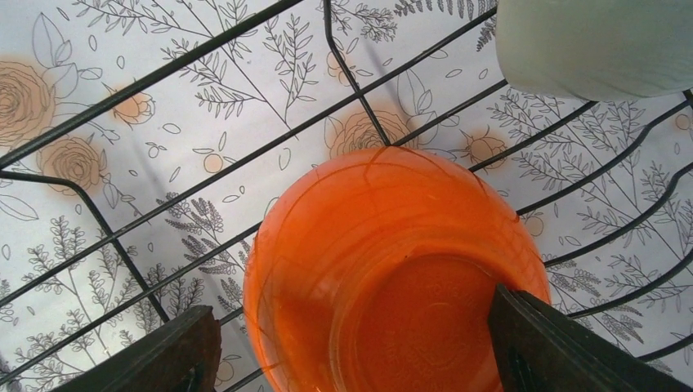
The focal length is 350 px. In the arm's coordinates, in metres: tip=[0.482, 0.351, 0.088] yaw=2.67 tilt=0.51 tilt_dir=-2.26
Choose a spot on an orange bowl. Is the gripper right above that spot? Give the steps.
Orange bowl: at (391, 240)
Going straight down, the gripper lands at: (355, 323)
Error right in the picture ≈ 0.010 m
Error up in the picture ≈ 0.023 m
Picture right, in the arm's axes = (cos(yaw), sin(yaw)) = (cos(2.67), sin(2.67)) = (-0.891, 0.454)
Picture up, in the arm's axes = (-sin(yaw), cos(yaw)) = (-0.454, -0.891)
Move = error right × picture right + error up × picture up = 0.010 × (-0.891, 0.454) + 0.023 × (-0.454, -0.891) = (-0.019, -0.016) m
Target = tip + move = (0.482, 0.351) + (-0.019, -0.016) = (0.463, 0.335) m
Length of the move = √((-0.019)² + (-0.016)²) = 0.025 m
Lined up (within 0.02 m)? 0.025 ≥ 0.02, so no
